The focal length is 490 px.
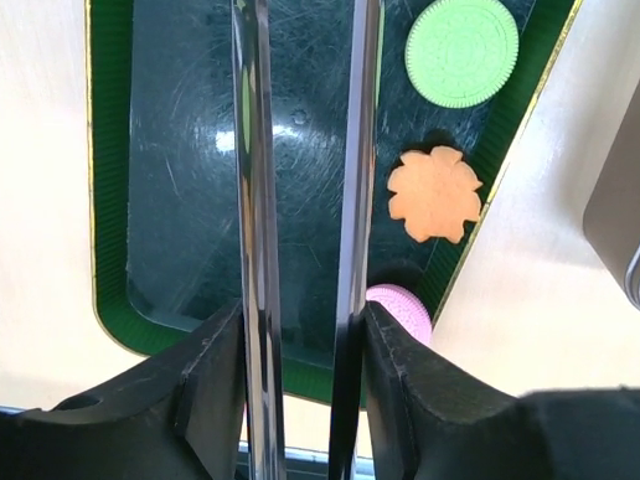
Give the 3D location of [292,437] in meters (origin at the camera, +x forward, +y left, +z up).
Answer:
(0.337, 0.020, -0.139)

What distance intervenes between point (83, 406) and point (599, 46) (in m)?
0.219

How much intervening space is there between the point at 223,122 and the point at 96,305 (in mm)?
126

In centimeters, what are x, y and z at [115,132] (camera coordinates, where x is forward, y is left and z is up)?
(22.9, 9.5, 5.0)

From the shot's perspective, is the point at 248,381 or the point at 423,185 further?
the point at 423,185

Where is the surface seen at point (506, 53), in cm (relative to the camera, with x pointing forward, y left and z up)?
(18.9, -7.3, 7.2)

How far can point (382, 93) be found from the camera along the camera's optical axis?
21.2 centimetres

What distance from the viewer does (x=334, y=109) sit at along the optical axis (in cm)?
21.9

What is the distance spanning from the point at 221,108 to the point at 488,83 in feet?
0.385

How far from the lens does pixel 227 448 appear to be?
0.109 m

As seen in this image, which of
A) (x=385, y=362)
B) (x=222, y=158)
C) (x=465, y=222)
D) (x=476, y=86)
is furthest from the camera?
(x=222, y=158)

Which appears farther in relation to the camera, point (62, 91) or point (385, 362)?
point (62, 91)

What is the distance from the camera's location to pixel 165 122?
0.233m

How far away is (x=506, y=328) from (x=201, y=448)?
8.66 inches

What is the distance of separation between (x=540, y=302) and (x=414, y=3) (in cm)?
16.3

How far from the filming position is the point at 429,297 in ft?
0.810

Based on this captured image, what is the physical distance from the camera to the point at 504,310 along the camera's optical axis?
26.2 cm

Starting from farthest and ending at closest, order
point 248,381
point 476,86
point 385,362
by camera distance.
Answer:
point 476,86, point 248,381, point 385,362

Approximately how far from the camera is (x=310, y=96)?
0.217 meters

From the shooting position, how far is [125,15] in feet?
0.678

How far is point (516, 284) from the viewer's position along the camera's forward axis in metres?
0.253

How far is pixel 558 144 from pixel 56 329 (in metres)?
0.311

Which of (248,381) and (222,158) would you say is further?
(222,158)
